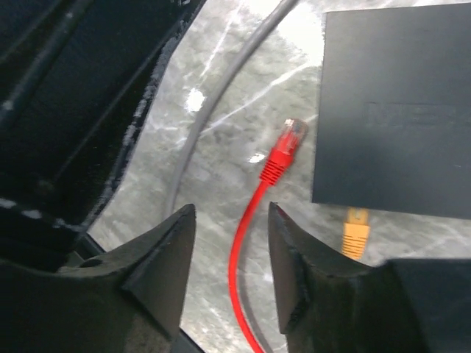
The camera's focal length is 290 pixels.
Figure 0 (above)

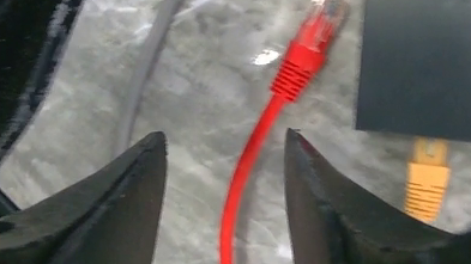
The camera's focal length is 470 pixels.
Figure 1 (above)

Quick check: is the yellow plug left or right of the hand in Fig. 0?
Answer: right
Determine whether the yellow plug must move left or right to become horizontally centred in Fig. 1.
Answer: left
